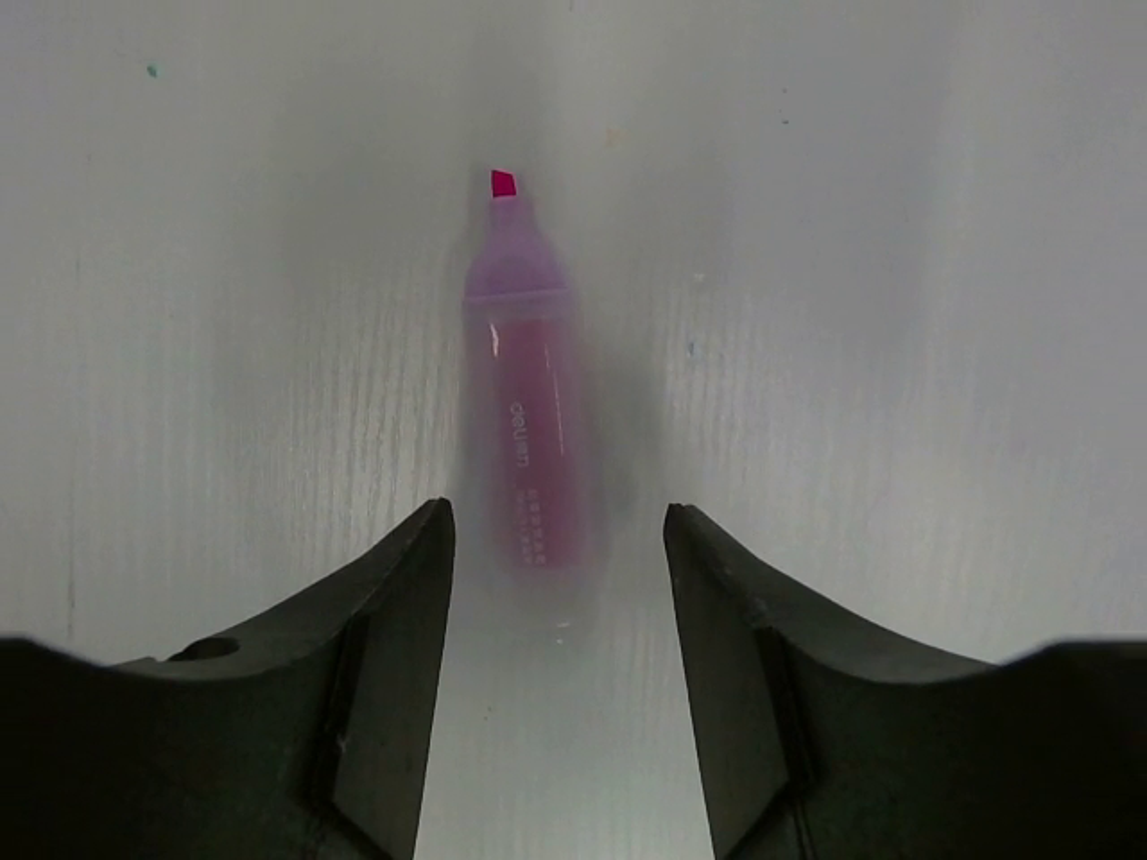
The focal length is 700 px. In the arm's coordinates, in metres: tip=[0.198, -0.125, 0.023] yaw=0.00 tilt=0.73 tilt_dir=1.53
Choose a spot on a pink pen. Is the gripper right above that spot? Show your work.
Pink pen: at (520, 412)
Where the gripper would land: (566, 516)
Offset right in the image ≈ -0.010 m
Offset up in the image ≈ 0.023 m
Image right, in the arm's axes = (cos(yaw), sin(yaw)) = (cos(0.00), sin(0.00)) = (1.000, 0.000)
Image up, in the arm's axes = (-sin(yaw), cos(yaw)) = (0.000, 1.000)
Move = offset right * image right + offset up * image up = -0.010 * (1.000, 0.000) + 0.023 * (0.000, 1.000) = (-0.010, 0.023) m
New position = tip + move = (0.198, -0.125) + (-0.010, 0.023) = (0.188, -0.102) m
Length of the move = sqrt((-0.010)^2 + 0.023^2) = 0.025 m
Lined up (within 0.02 m)? 0.025 >= 0.02, so no
